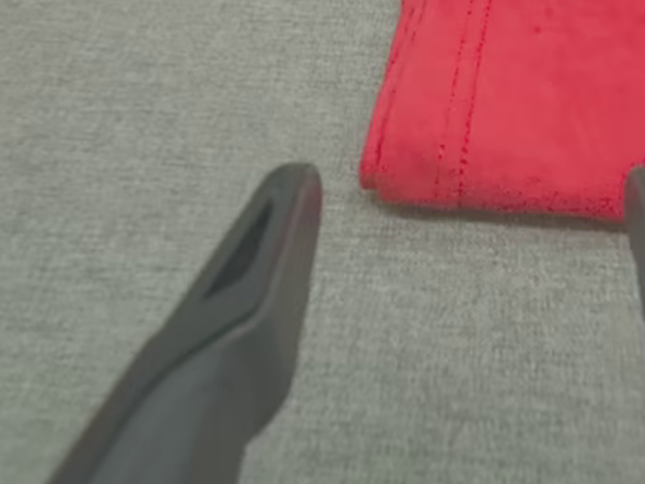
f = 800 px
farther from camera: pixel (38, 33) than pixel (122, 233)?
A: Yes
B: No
A: Yes
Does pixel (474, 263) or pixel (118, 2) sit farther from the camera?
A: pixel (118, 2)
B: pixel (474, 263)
A: pixel (118, 2)
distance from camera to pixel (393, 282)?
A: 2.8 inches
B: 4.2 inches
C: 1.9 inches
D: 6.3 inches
D: 6.3 inches
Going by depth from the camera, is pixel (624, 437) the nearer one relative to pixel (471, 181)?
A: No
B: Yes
B: Yes
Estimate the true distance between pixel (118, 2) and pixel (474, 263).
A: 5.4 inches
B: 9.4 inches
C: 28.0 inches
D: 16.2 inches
A: 5.4 inches
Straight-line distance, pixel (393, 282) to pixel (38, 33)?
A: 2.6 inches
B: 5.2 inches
B: 5.2 inches
